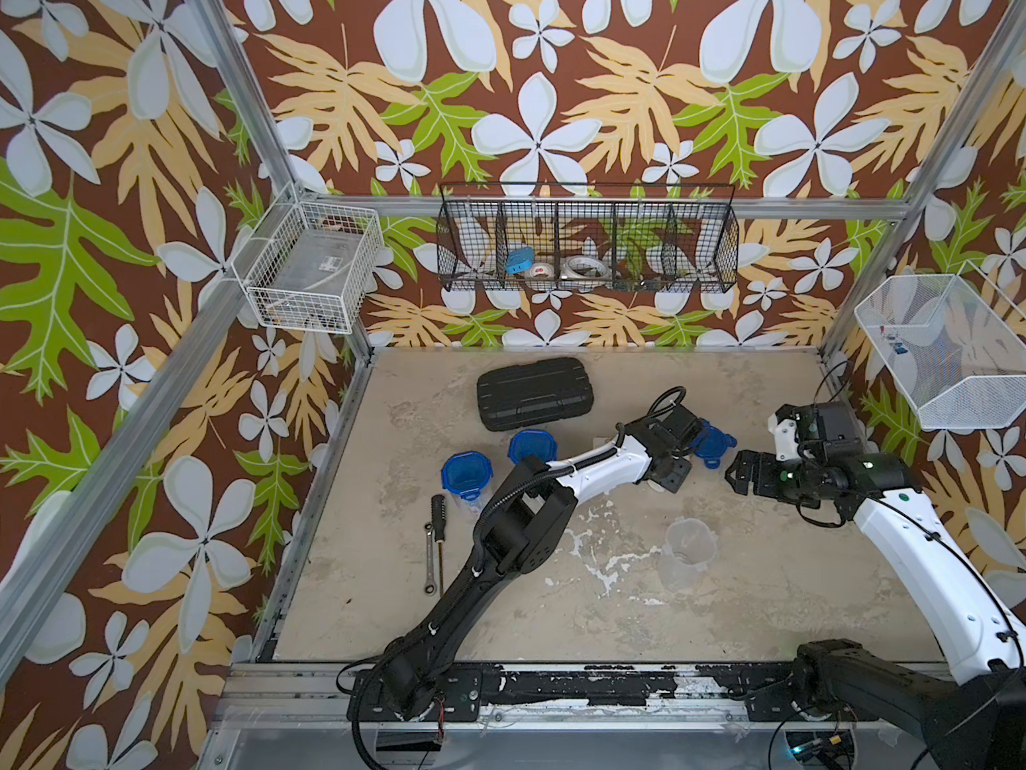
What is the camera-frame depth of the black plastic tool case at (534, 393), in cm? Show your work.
Opposite edges: (478, 401), (589, 385)
Actual size ≈ 25.0 cm
Size in the image = √((589 - 478)² + (401 - 385)²) = 112 px
Focal length ≈ 490 px
Depth = focal length · actual size / size in the image = 490 · 25.0 / 112 = 109.4 cm
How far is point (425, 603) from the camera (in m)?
0.853
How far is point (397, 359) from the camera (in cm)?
123.8
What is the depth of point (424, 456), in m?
1.039
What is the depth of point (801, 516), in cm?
66.3
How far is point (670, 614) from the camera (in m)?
0.843
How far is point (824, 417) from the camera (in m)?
0.615
